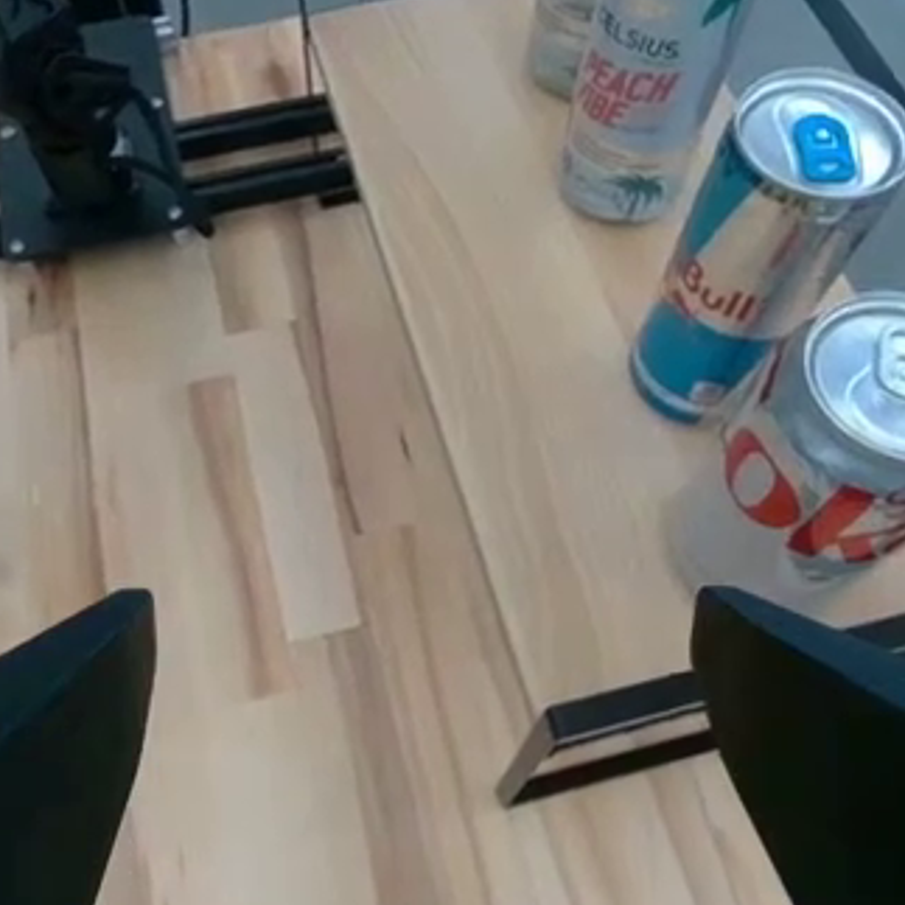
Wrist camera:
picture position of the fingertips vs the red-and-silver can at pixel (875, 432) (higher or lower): Lower.
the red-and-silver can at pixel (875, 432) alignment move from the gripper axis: 129 millimetres right, then 20 millimetres down.
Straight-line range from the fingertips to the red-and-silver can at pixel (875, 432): 185 millimetres.
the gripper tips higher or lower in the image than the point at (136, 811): Higher.
